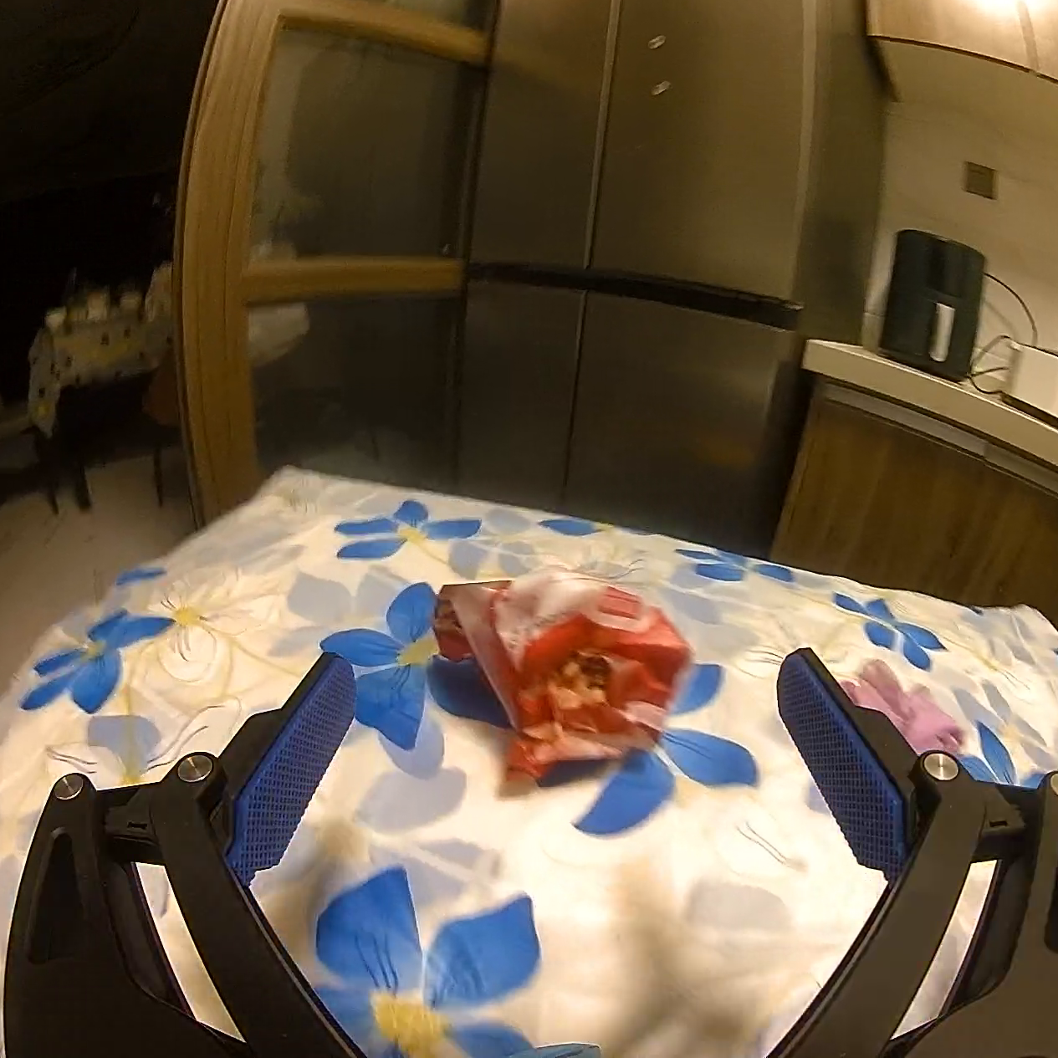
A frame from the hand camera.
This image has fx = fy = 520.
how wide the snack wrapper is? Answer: 7.4 cm
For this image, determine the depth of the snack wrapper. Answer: 19.2 cm
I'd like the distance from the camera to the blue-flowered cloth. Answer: 13.9 cm
